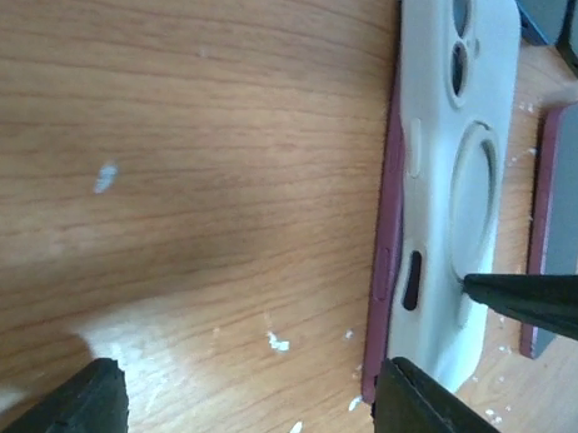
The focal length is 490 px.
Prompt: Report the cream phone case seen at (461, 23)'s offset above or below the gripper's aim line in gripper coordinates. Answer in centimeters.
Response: Up: 6.1 cm.

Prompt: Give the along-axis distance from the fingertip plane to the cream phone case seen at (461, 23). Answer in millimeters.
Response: 90 mm.

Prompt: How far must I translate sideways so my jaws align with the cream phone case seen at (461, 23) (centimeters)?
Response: Right: 6.5 cm.

